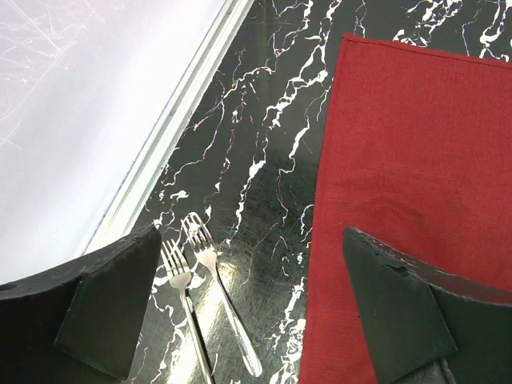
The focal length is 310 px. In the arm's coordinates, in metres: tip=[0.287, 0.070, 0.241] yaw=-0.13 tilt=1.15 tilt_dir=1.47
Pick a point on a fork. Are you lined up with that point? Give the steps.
Fork: at (202, 242)
Where the gripper would land if lowered vertically: (263, 265)
Offset right in the picture ≈ -0.076 m
Offset up in the picture ≈ 0.027 m
Picture right, in the arm's axes = (cos(yaw), sin(yaw)) = (cos(-0.13), sin(-0.13)) = (0.992, -0.130)
Picture up, in the arm's axes = (-sin(yaw), cos(yaw)) = (0.130, 0.992)
Move = offset right × picture right + offset up × picture up = -0.076 × (0.992, -0.130) + 0.027 × (0.130, 0.992) = (-0.072, 0.037) m
Goal = tip + move = (0.287, 0.070) + (-0.072, 0.037) = (0.215, 0.107) m
Distance to move = √((-0.072)² + 0.037²) = 0.081 m
Lined up (within 0.02 m)? 0.081 ≥ 0.02, so no
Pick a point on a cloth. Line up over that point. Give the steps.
Cloth: at (414, 172)
Where the gripper would land if lowered vertically: (263, 265)
Offset right in the picture ≈ 0.188 m
Offset up in the picture ≈ 0.114 m
Picture right, in the arm's axes = (cos(yaw), sin(yaw)) = (cos(-0.13), sin(-0.13)) = (0.992, -0.130)
Picture up, in the arm's axes = (-sin(yaw), cos(yaw)) = (0.130, 0.992)
Move = offset right × picture right + offset up × picture up = 0.188 × (0.992, -0.130) + 0.114 × (0.130, 0.992) = (0.201, 0.089) m
Goal = tip + move = (0.287, 0.070) + (0.201, 0.089) = (0.488, 0.159) m
Distance to move = √(0.201² + 0.089²) = 0.220 m
Lined up before moving (within 0.02 m)? 0.220 ≥ 0.02, so no
